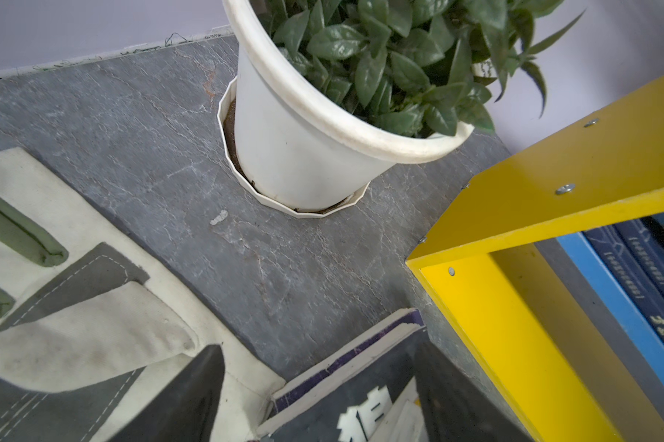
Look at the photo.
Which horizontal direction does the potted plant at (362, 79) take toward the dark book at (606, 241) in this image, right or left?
right
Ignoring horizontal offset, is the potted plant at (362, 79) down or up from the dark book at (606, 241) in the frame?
up
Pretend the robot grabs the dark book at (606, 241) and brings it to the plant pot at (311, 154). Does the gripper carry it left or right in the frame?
left
